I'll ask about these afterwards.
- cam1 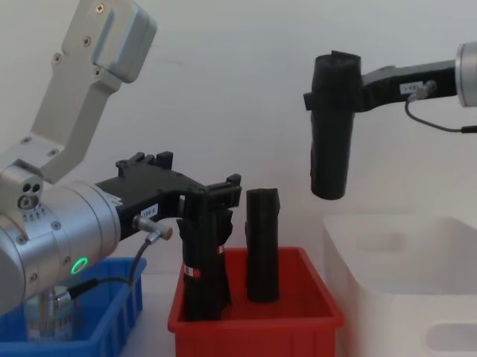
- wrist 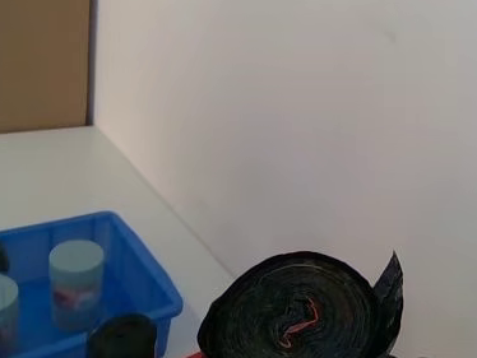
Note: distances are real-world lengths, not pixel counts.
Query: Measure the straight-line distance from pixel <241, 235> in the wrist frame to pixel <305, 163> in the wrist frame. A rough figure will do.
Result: 6 inches.
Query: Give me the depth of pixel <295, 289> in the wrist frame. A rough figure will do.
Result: 5 inches.
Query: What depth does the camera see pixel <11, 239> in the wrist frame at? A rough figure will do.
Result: 21 inches.
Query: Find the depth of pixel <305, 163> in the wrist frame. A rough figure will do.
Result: 20 inches.
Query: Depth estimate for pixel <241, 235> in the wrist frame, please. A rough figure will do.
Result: 24 inches.
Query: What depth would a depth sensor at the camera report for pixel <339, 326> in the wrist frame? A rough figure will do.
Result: 5 inches.
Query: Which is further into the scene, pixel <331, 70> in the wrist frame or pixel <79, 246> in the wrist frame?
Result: Pixel <79, 246> in the wrist frame.
